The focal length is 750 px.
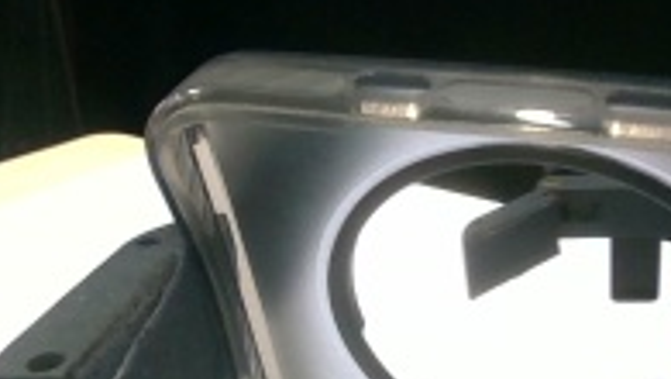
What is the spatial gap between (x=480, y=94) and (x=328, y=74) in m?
0.014

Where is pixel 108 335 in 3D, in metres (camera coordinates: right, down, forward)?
(-0.020, 0.014, 0.072)

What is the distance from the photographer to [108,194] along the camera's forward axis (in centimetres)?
50.8

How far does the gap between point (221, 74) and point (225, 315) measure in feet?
0.088

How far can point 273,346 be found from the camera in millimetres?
85

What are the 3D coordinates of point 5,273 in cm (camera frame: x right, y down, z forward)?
(-16.5, 4.3, 40.8)

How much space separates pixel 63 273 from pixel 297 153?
36.9 cm

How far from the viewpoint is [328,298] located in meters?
0.080

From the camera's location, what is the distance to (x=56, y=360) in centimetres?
7.0

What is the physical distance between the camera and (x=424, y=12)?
1259mm

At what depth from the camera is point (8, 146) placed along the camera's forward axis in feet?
4.801

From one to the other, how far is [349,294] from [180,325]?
1.8cm

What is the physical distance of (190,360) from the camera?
3.30 inches

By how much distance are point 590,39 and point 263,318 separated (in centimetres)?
114.3

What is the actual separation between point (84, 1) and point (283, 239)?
1.511m

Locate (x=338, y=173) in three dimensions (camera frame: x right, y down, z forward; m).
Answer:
(0.001, -0.001, 0.073)

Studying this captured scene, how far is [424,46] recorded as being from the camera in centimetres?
128.0

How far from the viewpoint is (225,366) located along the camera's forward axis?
0.090m
